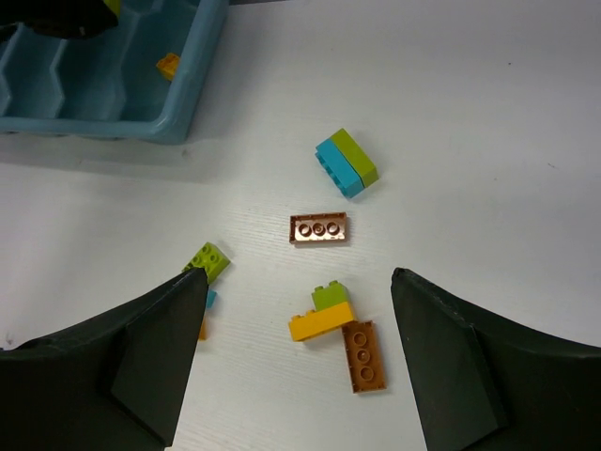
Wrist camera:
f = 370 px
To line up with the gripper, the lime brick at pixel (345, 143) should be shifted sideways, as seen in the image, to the left.
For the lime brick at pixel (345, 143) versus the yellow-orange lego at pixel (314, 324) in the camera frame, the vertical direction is up.
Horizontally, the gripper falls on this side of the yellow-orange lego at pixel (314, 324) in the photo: left
